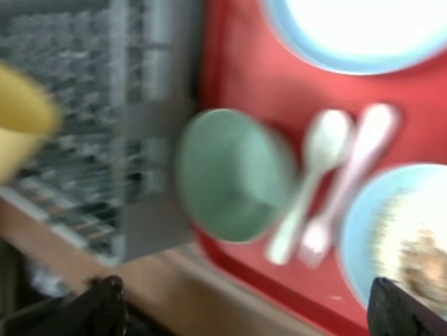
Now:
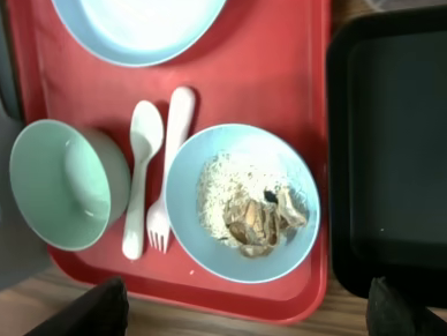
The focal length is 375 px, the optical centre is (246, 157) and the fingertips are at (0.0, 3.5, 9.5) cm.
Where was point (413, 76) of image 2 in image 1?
out of view
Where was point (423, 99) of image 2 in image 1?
out of view
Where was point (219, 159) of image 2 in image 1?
[407, 194]
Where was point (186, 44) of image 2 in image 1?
[404, 61]
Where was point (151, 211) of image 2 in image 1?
[310, 224]
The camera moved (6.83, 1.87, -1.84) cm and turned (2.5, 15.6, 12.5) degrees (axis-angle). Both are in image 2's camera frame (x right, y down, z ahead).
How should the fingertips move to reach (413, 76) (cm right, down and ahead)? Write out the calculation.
In image 1: out of view, so can't triangulate
Estimated depth ≈ 25.2 cm
Right of the camera = (x - centre x) * depth / focal length = (413 - 246) * 25.2 / 375 = 11.2 cm
Down from the camera = (y - centre y) * depth / focal length = (76 - 157) * 25.2 / 375 = -5.4 cm
Offset = (right, down, depth) - fingertips = (11.2, -5.4, 25.2) - (0.0, 3.5, 9.5) = (11.2, -8.9, 15.7) cm
Would the fingertips close on that exact spot? no
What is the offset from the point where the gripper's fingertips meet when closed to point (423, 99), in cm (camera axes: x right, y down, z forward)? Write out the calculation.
In image 1: out of view, so can't triangulate
Estimated depth ≈ 25.3 cm
Right of the camera = (x - centre x) * depth / focal length = (423 - 246) * 25.3 / 375 = 11.9 cm
Down from the camera = (y - centre y) * depth / focal length = (99 - 157) * 25.3 / 375 = -3.9 cm
Offset = (right, down, depth) - fingertips = (11.9, -3.9, 25.3) - (0.0, 3.5, 9.5) = (11.9, -7.4, 15.8) cm
Would the fingertips close on that exact spot? no
